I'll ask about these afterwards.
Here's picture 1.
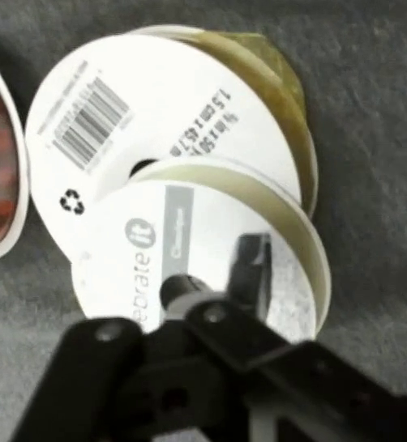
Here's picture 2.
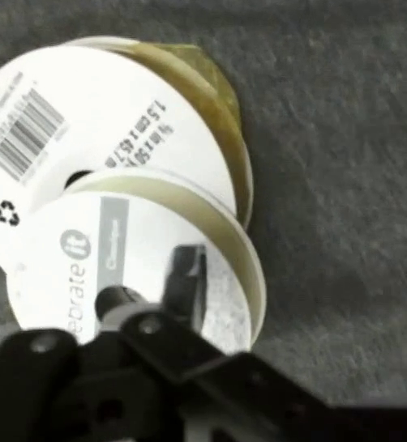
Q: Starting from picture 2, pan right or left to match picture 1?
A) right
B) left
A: B
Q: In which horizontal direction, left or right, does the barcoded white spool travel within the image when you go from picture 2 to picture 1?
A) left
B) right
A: B
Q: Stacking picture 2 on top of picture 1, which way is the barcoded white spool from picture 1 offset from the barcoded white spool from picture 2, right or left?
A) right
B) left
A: A
